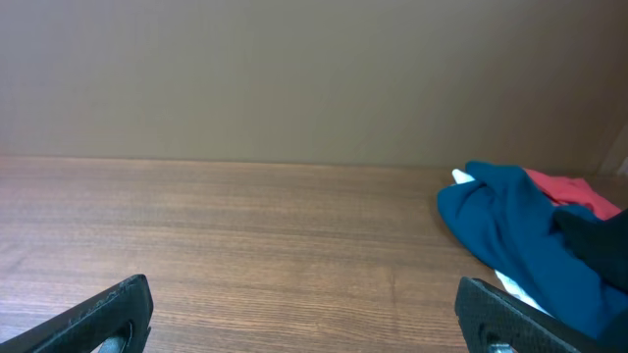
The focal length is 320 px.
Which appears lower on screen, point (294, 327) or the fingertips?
point (294, 327)
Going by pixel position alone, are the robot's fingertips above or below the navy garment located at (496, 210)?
below
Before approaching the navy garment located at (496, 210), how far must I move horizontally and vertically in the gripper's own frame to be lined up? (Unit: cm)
23.2 centimetres right and 13.5 centimetres down
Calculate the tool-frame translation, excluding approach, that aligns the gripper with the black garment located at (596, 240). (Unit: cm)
29.7 centimetres right and 12.8 centimetres down
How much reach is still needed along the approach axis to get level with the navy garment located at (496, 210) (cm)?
27.6 centimetres
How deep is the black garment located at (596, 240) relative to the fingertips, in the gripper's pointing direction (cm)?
20.2 centimetres
